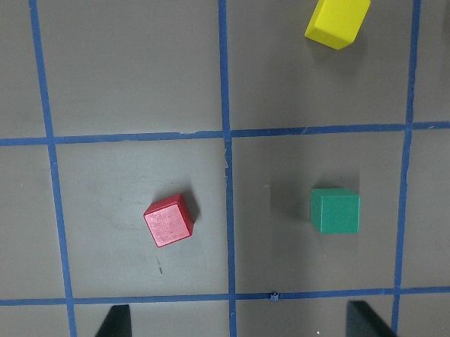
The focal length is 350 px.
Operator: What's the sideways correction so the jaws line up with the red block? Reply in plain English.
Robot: For the fingers to line up with the red block, the hand should shift 6.1cm to the left.
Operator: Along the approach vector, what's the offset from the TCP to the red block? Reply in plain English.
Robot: The red block lies ahead of the gripper tips, along the gripper axis, by 28.8cm.
